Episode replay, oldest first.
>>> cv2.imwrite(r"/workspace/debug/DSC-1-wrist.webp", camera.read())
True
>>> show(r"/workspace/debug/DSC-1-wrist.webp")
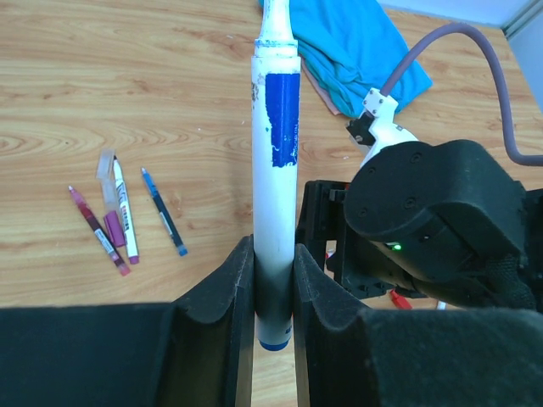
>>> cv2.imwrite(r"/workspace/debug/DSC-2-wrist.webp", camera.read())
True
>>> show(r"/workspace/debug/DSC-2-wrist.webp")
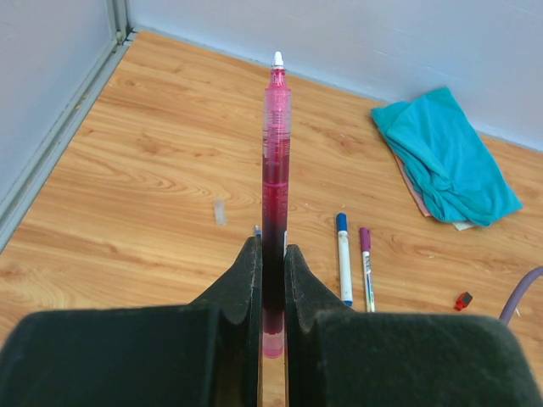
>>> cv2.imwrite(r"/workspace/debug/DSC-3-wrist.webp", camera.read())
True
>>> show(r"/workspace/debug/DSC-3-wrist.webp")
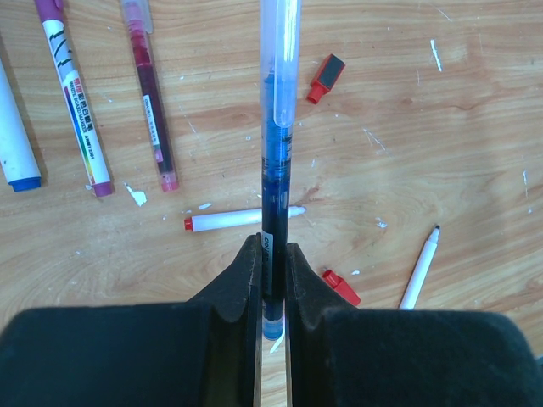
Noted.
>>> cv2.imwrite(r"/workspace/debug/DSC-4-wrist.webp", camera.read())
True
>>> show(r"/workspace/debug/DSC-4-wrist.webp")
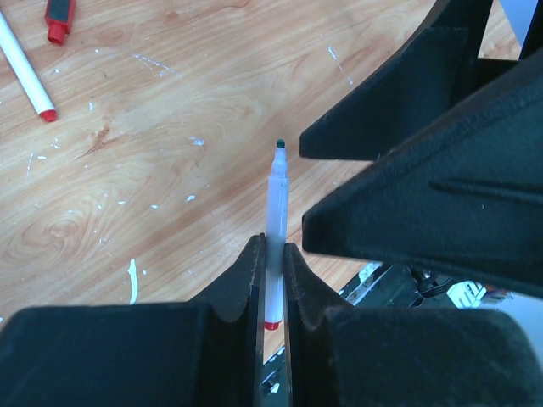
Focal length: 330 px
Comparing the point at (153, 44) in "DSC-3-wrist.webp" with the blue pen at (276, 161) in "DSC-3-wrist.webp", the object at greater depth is the point at (153, 44) in "DSC-3-wrist.webp".
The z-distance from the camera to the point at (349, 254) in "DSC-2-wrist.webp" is 50 centimetres.
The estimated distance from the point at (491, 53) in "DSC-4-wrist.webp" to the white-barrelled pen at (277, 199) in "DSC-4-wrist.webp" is 43 centimetres.
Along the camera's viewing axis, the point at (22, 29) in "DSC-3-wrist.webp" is 18 centimetres out.
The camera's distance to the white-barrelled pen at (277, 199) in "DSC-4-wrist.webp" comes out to 14 centimetres.
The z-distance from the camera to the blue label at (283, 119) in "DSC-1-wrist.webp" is 10 centimetres.
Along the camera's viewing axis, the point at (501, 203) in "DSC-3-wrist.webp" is 30 centimetres out.
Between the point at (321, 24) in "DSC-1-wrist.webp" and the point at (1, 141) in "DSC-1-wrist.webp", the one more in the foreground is the point at (1, 141) in "DSC-1-wrist.webp".
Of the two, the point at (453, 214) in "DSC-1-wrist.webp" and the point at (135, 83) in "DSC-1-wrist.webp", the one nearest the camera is the point at (453, 214) in "DSC-1-wrist.webp".
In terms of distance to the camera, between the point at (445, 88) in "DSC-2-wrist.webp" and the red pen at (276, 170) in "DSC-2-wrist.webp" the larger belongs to the point at (445, 88) in "DSC-2-wrist.webp".
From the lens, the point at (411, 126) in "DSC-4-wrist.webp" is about 16 centimetres away.
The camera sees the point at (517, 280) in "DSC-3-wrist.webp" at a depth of 31 centimetres.
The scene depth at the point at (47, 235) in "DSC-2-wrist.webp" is 40 centimetres.
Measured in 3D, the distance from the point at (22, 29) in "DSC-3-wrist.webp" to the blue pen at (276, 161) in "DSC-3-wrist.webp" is 18 centimetres.
